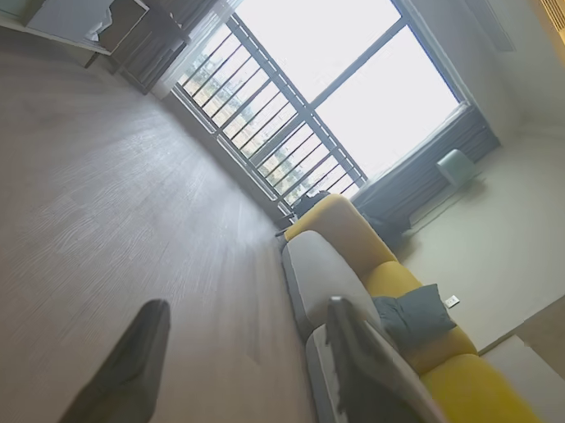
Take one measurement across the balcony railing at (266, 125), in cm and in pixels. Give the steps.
Actual size ≈ 78.0 cm
Edge pixels: (233, 154), (301, 97)
Apparent size = √((301 − 233)² + (154 − 97)²) = 89 px
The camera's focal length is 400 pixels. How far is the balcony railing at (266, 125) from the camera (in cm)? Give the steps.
Distance from the camera = focal length × actual size / apparent size = 400 × 78.0 / 89 = 350.6 cm
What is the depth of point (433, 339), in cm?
192.1
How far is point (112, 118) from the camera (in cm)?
206.0
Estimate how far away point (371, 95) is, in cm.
355.2
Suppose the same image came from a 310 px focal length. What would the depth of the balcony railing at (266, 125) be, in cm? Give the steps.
Distance from the camera = focal length × actual size / apparent size = 310 × 78.0 / 89 = 271.7 cm
